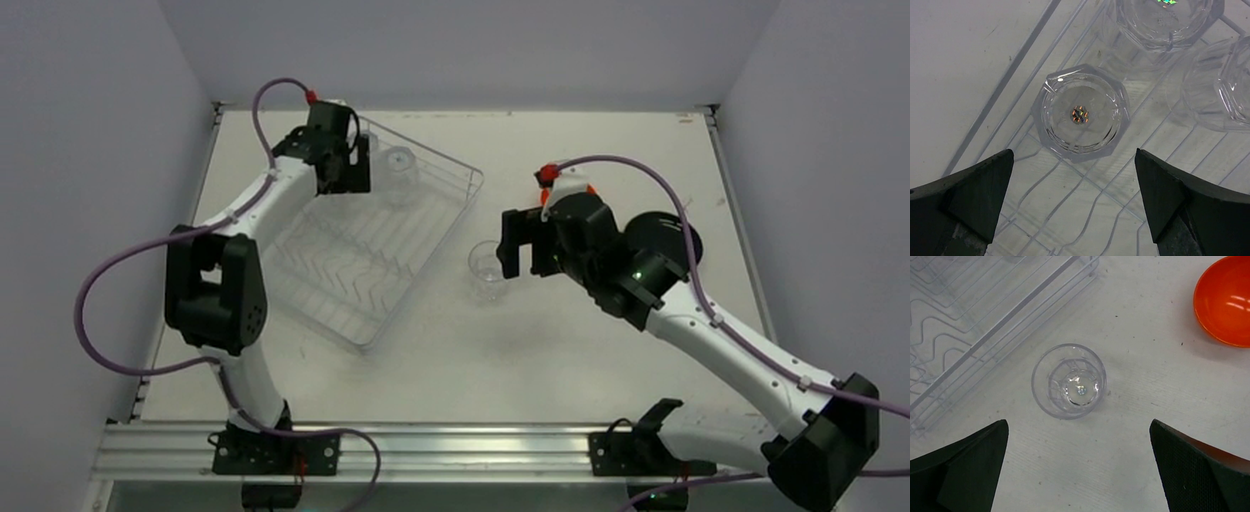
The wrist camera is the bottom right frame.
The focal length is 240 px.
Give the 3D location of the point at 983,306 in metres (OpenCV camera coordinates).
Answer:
(-0.157, -0.126, 0.392)

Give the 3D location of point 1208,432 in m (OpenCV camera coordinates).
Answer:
(0.166, 0.062, 0.308)

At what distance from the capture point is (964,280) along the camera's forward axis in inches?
15.97

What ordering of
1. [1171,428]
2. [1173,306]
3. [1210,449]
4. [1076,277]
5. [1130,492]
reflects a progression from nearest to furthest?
[1210,449] → [1171,428] → [1130,492] → [1173,306] → [1076,277]

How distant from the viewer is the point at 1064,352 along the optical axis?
0.357 metres

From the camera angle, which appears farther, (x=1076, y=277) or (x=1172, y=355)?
(x=1076, y=277)

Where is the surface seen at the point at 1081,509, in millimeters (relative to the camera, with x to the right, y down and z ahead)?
(2, 170, 322)

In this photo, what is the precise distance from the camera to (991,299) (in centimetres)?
39.1

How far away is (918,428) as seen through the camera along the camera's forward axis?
0.382m

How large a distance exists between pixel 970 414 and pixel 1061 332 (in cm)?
18.7

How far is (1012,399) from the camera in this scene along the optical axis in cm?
36.1

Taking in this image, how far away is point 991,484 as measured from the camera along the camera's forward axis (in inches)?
4.77

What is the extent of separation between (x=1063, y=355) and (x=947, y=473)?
0.285 meters

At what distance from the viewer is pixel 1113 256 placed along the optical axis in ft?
1.197

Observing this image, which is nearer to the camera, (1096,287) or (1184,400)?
(1184,400)

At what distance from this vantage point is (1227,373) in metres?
0.314

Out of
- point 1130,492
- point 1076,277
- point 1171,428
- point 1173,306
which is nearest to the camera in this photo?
point 1171,428

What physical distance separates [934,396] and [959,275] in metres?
0.205

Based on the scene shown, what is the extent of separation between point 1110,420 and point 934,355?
0.996ft

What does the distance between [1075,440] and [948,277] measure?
0.348 meters

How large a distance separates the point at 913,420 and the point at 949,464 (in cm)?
37.4

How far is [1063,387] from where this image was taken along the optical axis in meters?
0.350

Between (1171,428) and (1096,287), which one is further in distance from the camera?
(1096,287)
